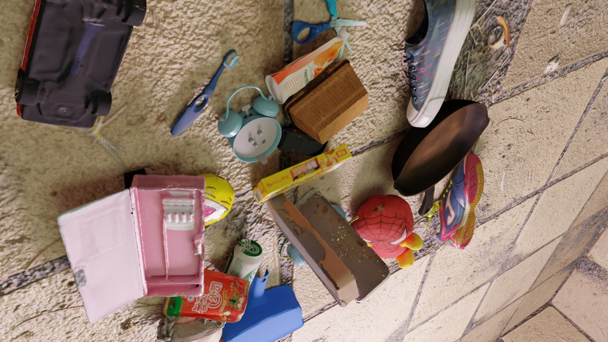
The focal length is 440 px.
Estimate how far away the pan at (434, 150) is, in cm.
90.6
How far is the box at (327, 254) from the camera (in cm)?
68.2
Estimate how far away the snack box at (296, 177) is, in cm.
68.7
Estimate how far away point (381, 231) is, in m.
0.86
